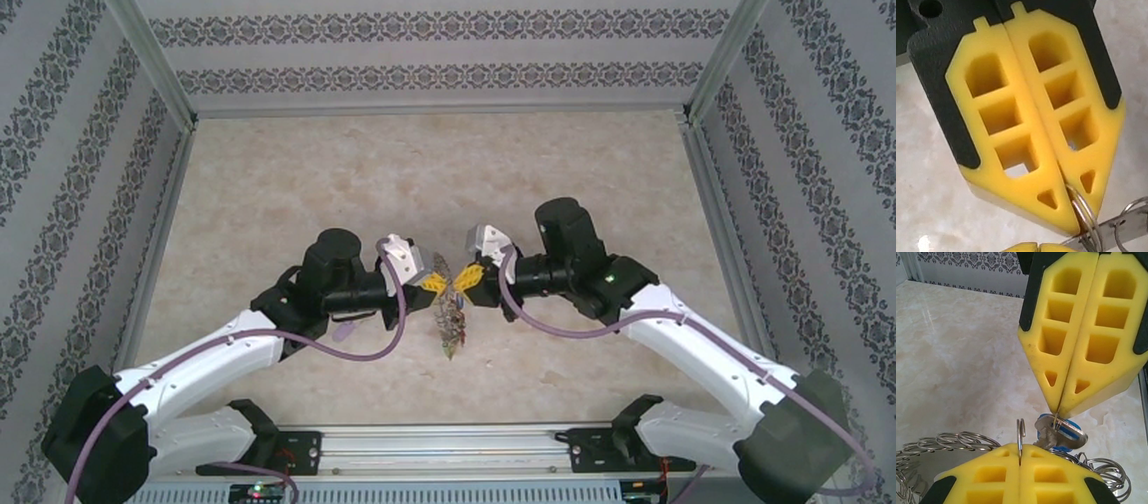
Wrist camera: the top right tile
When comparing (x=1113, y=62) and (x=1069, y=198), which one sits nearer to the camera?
(x=1069, y=198)

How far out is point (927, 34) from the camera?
104mm

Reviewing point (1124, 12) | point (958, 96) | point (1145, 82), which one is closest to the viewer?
point (958, 96)

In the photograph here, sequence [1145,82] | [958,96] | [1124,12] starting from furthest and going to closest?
[1124,12] > [1145,82] > [958,96]

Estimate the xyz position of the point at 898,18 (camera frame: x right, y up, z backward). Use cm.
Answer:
(-3.7, 3.3, -11.9)

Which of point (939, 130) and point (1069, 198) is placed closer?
point (1069, 198)

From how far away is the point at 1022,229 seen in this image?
0.32 m

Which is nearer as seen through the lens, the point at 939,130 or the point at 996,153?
the point at 996,153

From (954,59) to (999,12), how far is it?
0.02m

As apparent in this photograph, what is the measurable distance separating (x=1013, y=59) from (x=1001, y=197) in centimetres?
3.7

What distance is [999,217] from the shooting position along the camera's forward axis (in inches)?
13.03

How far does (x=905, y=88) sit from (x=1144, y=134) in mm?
261

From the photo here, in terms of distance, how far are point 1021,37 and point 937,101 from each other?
2.8cm

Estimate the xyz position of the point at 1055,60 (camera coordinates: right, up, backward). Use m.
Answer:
(0.010, 0.020, -0.118)

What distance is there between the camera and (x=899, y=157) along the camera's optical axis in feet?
1.26

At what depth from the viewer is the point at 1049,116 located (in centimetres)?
10.8

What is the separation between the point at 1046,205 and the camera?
10.9 cm

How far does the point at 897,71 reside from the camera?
45.9cm

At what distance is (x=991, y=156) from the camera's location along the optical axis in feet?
0.34

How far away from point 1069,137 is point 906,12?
0.06 meters

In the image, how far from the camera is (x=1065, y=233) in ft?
0.37

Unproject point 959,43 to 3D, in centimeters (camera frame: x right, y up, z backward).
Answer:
(-1.7, 2.2, -10.5)

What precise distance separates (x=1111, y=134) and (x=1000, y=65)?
0.04 metres
